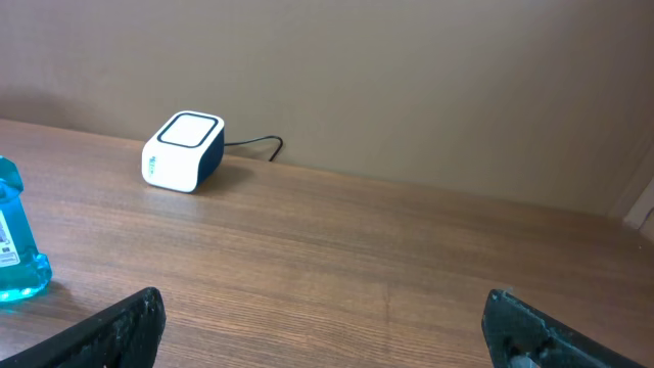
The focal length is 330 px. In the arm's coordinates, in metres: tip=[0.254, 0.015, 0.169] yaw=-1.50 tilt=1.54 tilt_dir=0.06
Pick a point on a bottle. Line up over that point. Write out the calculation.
Bottle: pixel (26, 271)
Spot straight below the gripper: below the picture
Error right in the picture ≈ -0.236 m
Error up in the picture ≈ 0.149 m
Picture right, in the arm's axes = (cos(yaw), sin(yaw)) = (cos(-1.50), sin(-1.50)) = (0.071, -0.997)
Picture up, in the arm's axes = (-sin(yaw), cos(yaw)) = (0.997, 0.071)
Move = error right × picture right + error up × picture up = -0.236 × (0.071, -0.997) + 0.149 × (0.997, 0.071) = (0.132, 0.246) m
Target = tip + move = (0.254, 0.015) + (0.132, 0.246) = (0.386, 0.261) m
Distance to move = √(0.132² + 0.246²) = 0.279 m
Lined up before the move (within 0.02 m)? 0.279 ≥ 0.02, so no
